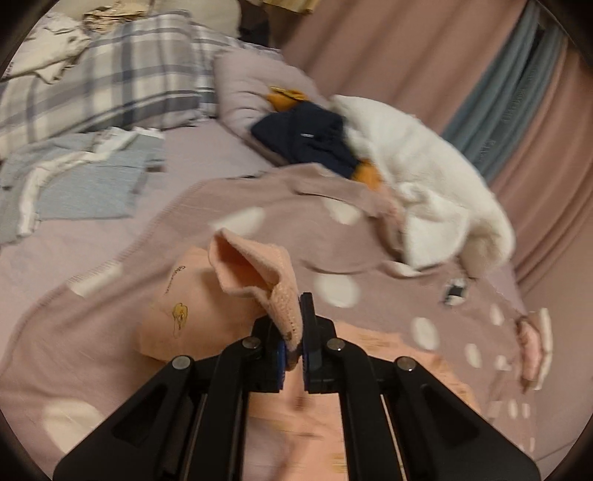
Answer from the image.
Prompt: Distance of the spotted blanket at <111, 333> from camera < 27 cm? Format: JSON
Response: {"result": true}

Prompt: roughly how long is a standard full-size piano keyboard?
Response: About 1.2 metres across its 88 keys.

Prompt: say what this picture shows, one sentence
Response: A robot gripper's wrist view of it pinching a peach garment above a bed strewn with clothes and blankets.

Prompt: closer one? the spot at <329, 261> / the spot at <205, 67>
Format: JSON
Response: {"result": "spot at <329, 261>"}

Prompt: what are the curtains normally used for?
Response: They're used to block light and give privacy at a window.

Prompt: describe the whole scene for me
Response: A black two-fingered gripper is holding up a piece of peach-coloured cloth over a bed with a mauve polka-dot blanket. Other clothes and fabrics lie around the bed, including a grey-blue garment, a dark navy bundle and a fluffy white cover. Plaid fabric is at the back left, and pinkish and blue-grey curtains hang on the right.

